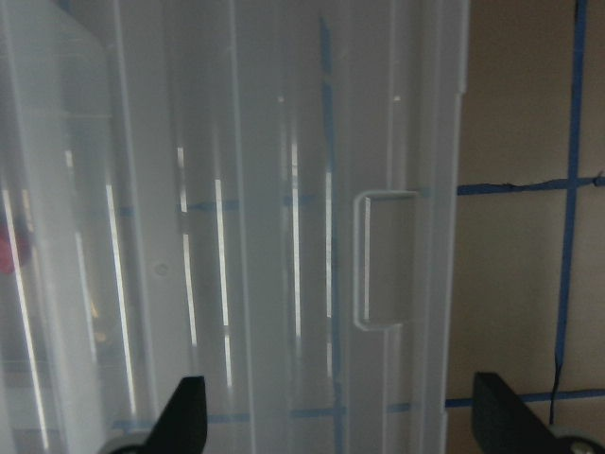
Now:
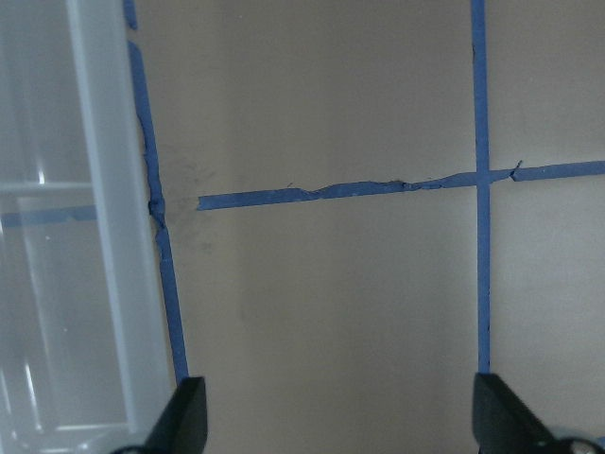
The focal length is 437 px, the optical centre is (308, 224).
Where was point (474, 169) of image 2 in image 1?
[565, 177]
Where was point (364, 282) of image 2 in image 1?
[477, 258]
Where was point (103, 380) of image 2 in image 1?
[283, 321]
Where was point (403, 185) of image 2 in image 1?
[511, 187]
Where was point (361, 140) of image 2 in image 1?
[483, 153]
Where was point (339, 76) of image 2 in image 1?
[471, 107]
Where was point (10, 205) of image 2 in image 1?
[231, 193]
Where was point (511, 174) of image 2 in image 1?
[594, 181]
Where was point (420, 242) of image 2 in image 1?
[521, 230]
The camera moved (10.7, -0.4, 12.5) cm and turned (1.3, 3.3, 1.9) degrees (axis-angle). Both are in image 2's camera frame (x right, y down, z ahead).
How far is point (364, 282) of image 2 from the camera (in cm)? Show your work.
In image 1: (477, 258)
Lens distortion: small
Without the rotation = (477, 258) rotated by (-1.3, -3.3, -1.9) degrees = (450, 262)
Parallax in x = 450 - 364 = 86 px
Pixels from centre = 450 - 308 = 142 px
Depth = (focal length * move right - pixels from centre * move ahead) / parallax = (437 * 10.7 - 142 * 12.5) / 86 = (4675.9 - 1775) / 86 = 2900.9 / 86 = 33.7 cm
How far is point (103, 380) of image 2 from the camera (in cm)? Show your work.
In image 1: (283, 321)
Lens distortion: small
Without the rotation = (283, 321) rotated by (-1.3, -3.3, -1.9) degrees = (261, 333)
Parallax in x = 261 - 103 = 158 px
Pixels from centre = 261 - 308 = -47 px
Depth = (focal length * move right - pixels from centre * move ahead) / parallax = (437 * 10.7 - (-47) * 12.5) / 158 = (4675.9 - (-587.5)) / 158 = 5263.4 / 158 = 33.3 cm
